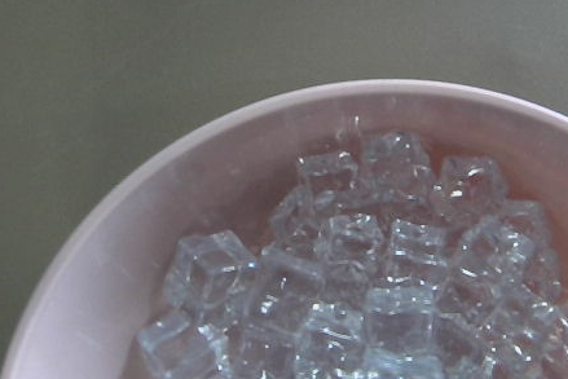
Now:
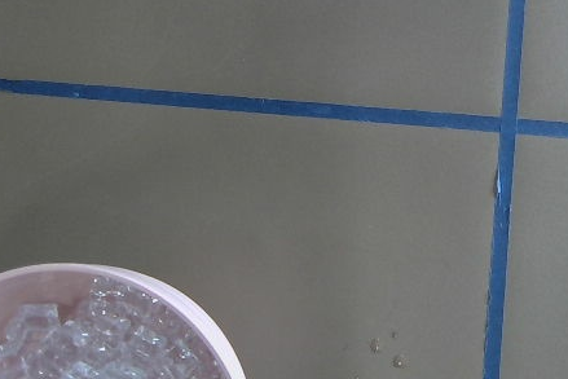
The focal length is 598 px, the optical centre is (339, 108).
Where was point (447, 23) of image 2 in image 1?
out of view
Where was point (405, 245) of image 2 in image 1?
out of view
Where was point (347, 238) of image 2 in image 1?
out of view
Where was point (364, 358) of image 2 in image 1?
out of view
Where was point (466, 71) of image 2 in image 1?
out of view
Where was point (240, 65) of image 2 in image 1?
out of view
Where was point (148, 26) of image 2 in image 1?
out of view
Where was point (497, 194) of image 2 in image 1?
out of view
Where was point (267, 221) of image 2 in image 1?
[517, 24]
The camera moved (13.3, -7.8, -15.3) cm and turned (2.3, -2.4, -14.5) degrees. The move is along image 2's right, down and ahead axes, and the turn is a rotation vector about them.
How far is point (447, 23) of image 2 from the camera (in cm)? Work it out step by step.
Same point in image 1: out of view, so can't triangulate
Depth ~ 39.3 cm
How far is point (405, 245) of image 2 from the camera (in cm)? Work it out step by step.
Same point in image 1: out of view, so can't triangulate
Depth ~ 38.4 cm
